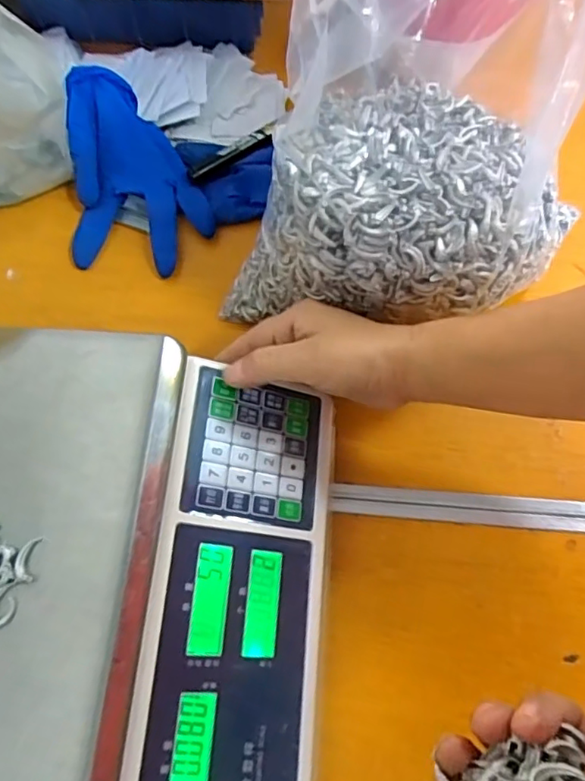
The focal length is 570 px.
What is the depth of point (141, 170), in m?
0.431
